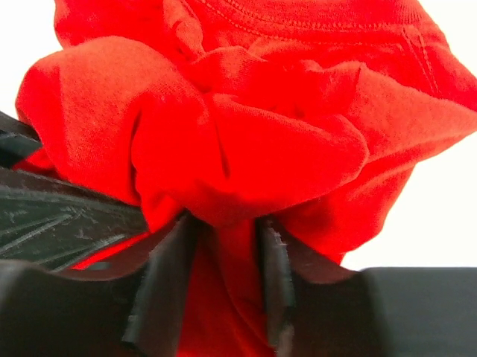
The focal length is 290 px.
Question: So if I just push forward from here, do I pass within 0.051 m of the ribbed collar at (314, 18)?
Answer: No

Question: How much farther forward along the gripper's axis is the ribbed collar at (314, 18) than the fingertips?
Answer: 5.7 cm

